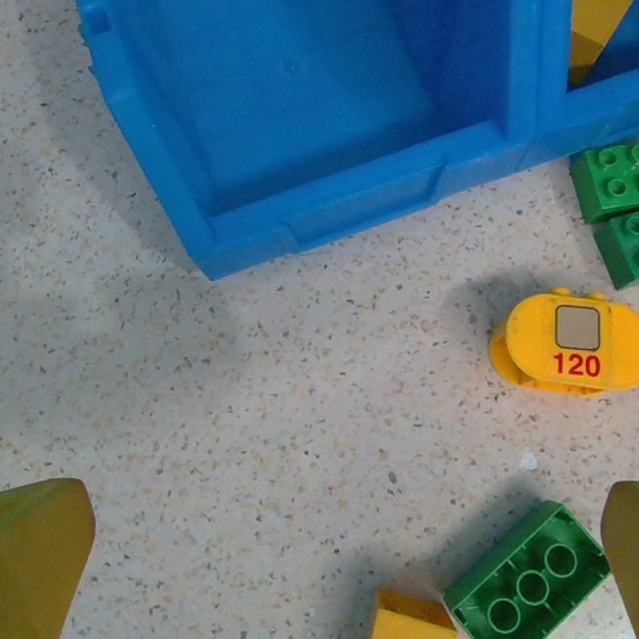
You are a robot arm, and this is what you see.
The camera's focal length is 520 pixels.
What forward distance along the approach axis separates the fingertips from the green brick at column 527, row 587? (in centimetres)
approximately 7 cm
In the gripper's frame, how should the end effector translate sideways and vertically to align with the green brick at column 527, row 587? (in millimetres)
right by 77 mm, down by 124 mm
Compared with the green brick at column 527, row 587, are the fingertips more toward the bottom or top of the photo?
top
